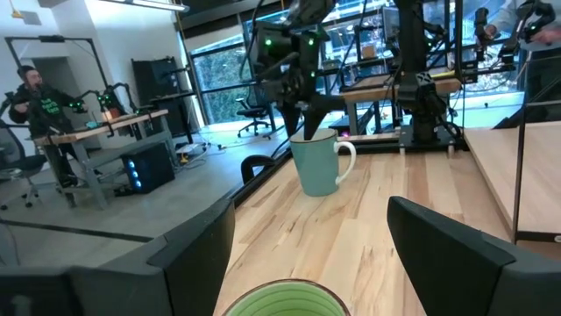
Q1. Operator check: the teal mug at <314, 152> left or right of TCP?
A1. right

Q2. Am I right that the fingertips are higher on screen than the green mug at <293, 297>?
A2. yes

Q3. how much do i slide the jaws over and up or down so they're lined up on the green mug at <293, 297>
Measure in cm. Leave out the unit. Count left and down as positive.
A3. (+0.3, +10.6)

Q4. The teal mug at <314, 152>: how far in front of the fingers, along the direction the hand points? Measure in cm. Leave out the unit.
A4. 40.2

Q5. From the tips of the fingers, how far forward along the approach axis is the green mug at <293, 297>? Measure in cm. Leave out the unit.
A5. 6.1

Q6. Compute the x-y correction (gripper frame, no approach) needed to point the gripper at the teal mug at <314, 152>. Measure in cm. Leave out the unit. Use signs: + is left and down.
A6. (-4.5, +10.8)

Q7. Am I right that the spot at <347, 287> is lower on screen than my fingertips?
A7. yes

